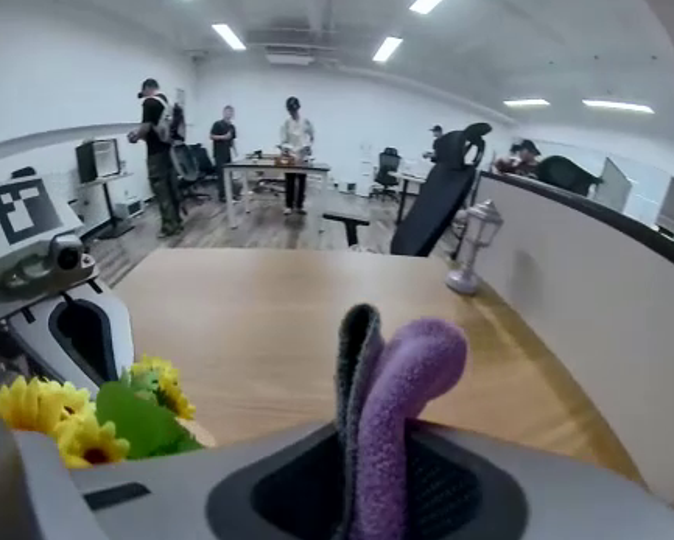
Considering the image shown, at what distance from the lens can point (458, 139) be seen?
2.133ft

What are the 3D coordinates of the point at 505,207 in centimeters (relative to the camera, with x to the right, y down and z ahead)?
(36.6, -15.0, 43.9)

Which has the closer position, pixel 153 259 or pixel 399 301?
pixel 399 301

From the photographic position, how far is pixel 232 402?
0.715 feet

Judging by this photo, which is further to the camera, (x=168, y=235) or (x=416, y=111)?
(x=416, y=111)

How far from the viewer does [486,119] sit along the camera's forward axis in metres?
4.480

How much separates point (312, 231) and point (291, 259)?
254.6 centimetres

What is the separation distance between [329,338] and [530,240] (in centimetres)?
41.9

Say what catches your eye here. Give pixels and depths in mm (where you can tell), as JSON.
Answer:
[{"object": "plant", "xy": [108, 417]}, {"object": "cloth", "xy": [396, 420], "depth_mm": 75}, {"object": "small lamp figurine", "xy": [472, 245], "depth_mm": 421}]

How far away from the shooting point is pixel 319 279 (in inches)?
17.67

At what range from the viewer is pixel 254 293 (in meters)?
0.394

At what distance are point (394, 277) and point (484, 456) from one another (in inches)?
17.18

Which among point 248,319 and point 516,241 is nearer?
point 248,319

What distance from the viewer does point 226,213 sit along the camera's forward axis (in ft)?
11.216

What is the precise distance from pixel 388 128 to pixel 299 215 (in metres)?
3.170

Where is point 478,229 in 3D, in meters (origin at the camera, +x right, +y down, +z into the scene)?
(0.264, -0.083, 0.394)

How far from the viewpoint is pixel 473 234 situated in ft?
1.334

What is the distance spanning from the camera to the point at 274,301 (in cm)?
37.8
